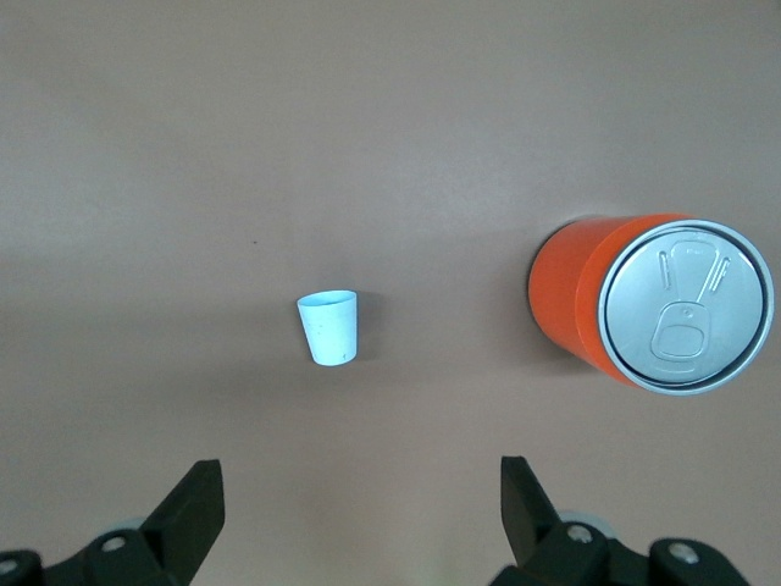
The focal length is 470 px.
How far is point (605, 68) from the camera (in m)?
0.601
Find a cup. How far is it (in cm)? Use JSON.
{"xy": [330, 311], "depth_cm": 57.5}
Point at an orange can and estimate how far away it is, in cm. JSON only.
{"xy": [660, 298], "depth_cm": 43.4}
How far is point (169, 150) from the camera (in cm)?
61.7
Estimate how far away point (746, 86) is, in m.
0.602
